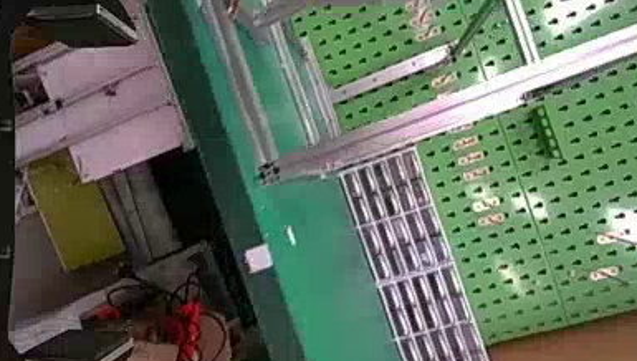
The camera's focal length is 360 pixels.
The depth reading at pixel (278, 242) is 32.4 cm.
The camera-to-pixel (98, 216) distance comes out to 113.4 cm.
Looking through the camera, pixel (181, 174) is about 126.9 cm away.
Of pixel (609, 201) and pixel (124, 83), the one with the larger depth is pixel (609, 201).
